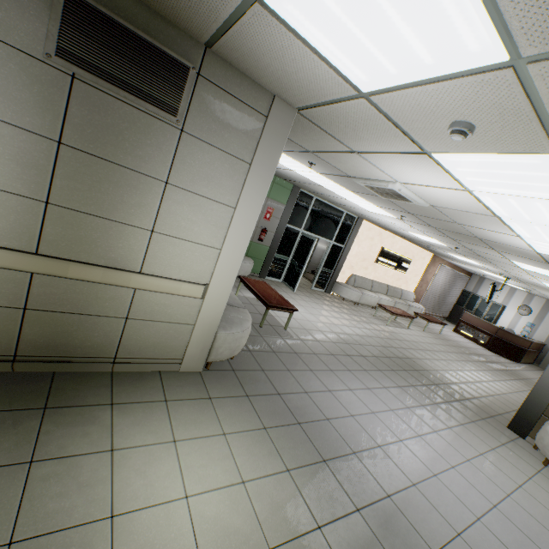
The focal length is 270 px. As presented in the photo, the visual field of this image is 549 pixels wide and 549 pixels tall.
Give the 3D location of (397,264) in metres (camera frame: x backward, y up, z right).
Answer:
(-12.89, 0.46, 5.78)

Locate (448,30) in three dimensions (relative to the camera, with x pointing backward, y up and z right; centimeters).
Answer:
(-129, 115, 82)

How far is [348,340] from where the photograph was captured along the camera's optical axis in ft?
22.4

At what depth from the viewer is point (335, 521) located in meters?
2.35

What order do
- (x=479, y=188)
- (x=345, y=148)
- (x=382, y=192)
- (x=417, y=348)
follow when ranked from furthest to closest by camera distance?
(x=417, y=348) → (x=382, y=192) → (x=345, y=148) → (x=479, y=188)

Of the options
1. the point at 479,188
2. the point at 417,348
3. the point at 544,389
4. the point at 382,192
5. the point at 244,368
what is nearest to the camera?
the point at 479,188

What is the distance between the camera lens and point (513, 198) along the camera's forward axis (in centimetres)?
295

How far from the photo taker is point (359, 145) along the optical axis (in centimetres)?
318

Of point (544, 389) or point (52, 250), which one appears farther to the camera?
point (544, 389)

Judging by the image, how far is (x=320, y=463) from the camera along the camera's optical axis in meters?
2.88

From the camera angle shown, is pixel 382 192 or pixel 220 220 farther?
pixel 382 192

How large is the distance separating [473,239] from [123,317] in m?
6.93

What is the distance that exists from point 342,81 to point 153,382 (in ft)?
11.2

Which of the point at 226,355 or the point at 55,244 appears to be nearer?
the point at 55,244

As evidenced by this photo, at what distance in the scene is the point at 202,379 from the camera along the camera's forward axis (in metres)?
3.43

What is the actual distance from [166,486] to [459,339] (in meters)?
14.5

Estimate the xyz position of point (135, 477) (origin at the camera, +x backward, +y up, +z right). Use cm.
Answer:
(-209, -155, -106)

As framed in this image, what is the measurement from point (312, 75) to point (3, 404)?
3.60 metres

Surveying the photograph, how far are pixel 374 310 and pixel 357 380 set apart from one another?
7.39 m

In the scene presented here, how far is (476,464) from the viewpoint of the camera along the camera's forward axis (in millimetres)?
3922

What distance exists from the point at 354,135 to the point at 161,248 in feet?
7.77

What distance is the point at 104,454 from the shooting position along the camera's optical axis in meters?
2.16

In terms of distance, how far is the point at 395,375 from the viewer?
5.88m
